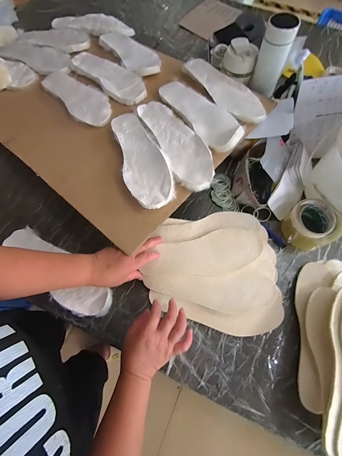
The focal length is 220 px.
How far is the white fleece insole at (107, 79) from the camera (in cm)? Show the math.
Endpoints: (78, 54), (143, 99)
Real size ~ 22.1 cm
Apparent size = sqrt((143 - 78)**2 + (99 - 54)**2) = 79 px
Depth = focal length * real size / apparent size = 220 * 22.1 / 79 = 61.5 cm
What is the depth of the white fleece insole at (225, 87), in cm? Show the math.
Endpoints: (185, 63), (264, 119)
Real size ~ 23.8 cm
Apparent size = sqrt((264 - 185)**2 + (119 - 63)**2) = 97 px
Depth = focal length * real size / apparent size = 220 * 23.8 / 97 = 54.0 cm
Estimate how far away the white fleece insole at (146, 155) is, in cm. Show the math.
Endpoints: (117, 116), (162, 206)
Real size ~ 21.8 cm
Apparent size = sqrt((162 - 117)**2 + (206 - 116)**2) = 101 px
Depth = focal length * real size / apparent size = 220 * 21.8 / 101 = 47.5 cm
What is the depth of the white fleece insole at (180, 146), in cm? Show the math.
Endpoints: (154, 101), (207, 189)
Real size ~ 22.5 cm
Apparent size = sqrt((207 - 154)**2 + (189 - 101)**2) = 103 px
Depth = focal length * real size / apparent size = 220 * 22.5 / 103 = 48.1 cm
